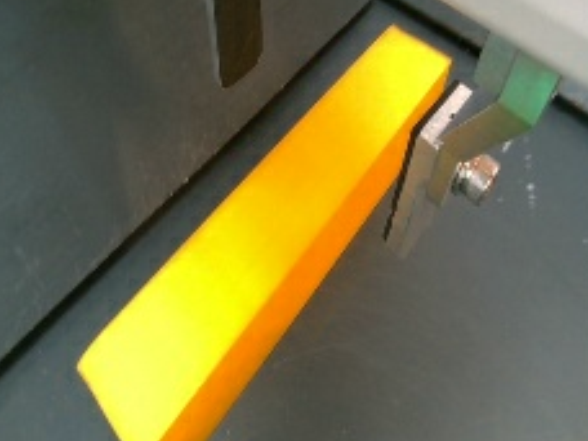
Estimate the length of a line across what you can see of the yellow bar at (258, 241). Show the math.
True size ≈ 5.4 cm
Edge pixels: (217, 211), (319, 286)
Apparent size = √((319 − 217)² + (286 − 211)²) = 127 px
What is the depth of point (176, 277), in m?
0.150
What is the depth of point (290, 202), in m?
0.167
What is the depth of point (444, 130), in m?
0.109
